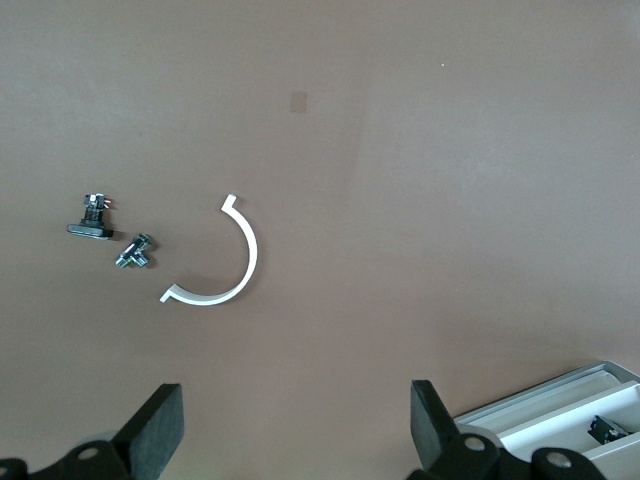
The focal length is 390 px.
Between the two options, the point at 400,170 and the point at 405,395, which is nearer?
the point at 400,170

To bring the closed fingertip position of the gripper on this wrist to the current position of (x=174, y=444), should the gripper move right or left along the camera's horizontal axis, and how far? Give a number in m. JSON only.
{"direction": "left", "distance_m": 0.044}

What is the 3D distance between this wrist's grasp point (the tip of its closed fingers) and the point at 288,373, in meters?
0.49

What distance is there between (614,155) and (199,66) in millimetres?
632

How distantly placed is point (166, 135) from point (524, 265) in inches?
22.92

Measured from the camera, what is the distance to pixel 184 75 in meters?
0.56

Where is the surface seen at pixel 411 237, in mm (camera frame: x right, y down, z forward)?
(136, -11, 597)

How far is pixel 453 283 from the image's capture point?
608 mm

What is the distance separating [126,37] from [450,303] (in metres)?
0.62

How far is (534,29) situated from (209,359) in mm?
698

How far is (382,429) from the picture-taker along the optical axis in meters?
0.64

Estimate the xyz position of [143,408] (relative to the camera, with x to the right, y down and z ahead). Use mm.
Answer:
(-60, 55, 129)

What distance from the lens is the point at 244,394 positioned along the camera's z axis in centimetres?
63.1

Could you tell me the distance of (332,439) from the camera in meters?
0.65

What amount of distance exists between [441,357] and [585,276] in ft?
0.86

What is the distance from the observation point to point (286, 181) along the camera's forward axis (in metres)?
0.58

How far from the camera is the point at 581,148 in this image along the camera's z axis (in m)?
0.58

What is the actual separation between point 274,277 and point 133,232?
0.23 m

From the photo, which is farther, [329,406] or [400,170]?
[329,406]

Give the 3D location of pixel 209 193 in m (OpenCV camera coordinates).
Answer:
(-0.171, -0.077, 0.583)

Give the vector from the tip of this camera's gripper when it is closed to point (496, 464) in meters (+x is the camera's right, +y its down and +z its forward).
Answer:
(0.054, -0.006, -0.067)

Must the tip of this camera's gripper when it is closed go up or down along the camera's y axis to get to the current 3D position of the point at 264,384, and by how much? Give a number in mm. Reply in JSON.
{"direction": "down", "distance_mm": 166}

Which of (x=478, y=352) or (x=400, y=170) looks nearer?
(x=400, y=170)

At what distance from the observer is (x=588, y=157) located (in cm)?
58.2

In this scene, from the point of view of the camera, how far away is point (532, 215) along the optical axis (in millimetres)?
594
